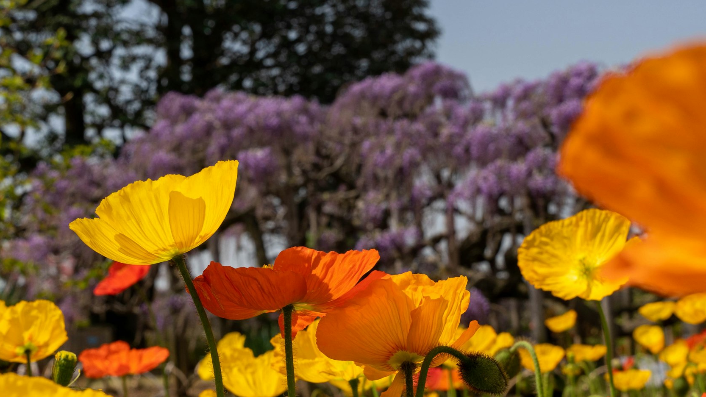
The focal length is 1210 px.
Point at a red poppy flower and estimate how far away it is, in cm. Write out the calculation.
Location: (284, 284)
Edges: (199, 298), (373, 266)
Apparent size = √((373 - 199)² + (298 - 266)²) = 177 px
Physical size ≈ 7.2 cm
Depth = focal length × physical size / apparent size = 1210 × 7.2 / 177 = 49.2 cm
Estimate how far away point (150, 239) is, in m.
0.530
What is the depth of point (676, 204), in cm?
22.8
